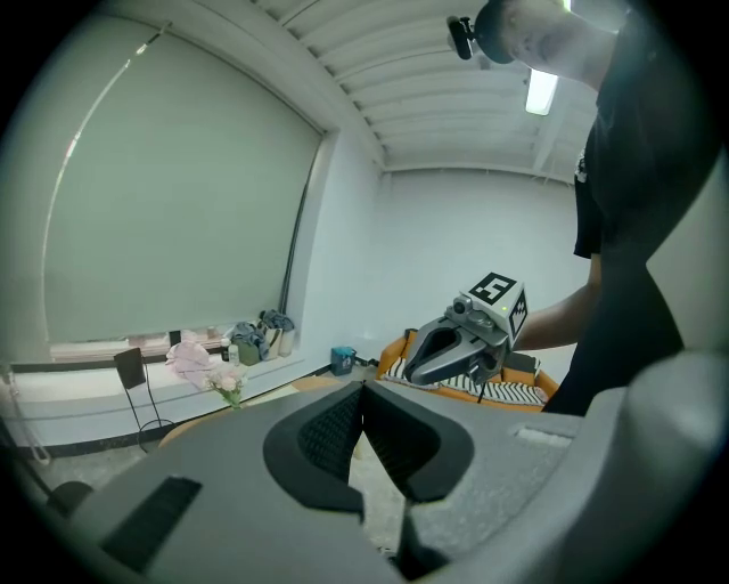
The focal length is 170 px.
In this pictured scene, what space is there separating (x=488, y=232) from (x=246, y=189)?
2393 mm

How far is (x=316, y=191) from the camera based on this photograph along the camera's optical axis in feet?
4.686

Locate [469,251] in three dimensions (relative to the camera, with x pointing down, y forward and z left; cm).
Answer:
(-47.0, 176.0, -121.6)

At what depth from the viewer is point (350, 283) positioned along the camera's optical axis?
200.3 cm

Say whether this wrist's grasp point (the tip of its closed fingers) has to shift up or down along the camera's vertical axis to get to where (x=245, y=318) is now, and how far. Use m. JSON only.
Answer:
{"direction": "down", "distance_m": 0.167}

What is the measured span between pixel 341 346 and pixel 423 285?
125.4 cm

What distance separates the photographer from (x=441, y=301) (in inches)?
75.17

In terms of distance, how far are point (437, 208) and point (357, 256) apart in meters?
1.184

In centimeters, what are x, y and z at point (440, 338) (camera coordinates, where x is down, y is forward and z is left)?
(6.9, 24.2, -11.5)

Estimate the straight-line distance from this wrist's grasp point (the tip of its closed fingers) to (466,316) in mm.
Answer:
179

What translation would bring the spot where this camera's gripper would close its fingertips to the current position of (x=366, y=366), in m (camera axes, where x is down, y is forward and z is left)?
(0.948, 2.091, -0.024)

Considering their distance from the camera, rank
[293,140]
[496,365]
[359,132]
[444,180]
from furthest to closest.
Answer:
1. [444,180]
2. [359,132]
3. [293,140]
4. [496,365]

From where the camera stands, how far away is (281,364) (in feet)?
4.259

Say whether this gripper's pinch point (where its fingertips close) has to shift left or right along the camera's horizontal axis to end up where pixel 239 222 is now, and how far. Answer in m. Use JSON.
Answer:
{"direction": "left", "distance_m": 0.936}

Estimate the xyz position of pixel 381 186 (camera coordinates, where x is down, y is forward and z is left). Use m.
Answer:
(-1.528, 2.237, -0.248)

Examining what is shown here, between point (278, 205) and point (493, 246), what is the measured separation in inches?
88.26

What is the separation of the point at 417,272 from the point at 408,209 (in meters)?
0.851

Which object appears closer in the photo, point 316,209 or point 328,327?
point 316,209

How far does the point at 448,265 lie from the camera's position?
1.877 metres

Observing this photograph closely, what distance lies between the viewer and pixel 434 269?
1950mm

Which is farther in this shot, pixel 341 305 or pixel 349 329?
pixel 349 329

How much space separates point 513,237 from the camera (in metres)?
1.517

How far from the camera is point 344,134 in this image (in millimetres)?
1393

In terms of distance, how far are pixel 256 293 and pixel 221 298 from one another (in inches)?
11.80

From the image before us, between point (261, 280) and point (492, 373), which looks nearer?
point (492, 373)

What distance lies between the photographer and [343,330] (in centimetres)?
204.5

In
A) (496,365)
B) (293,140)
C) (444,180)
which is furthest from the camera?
(444,180)
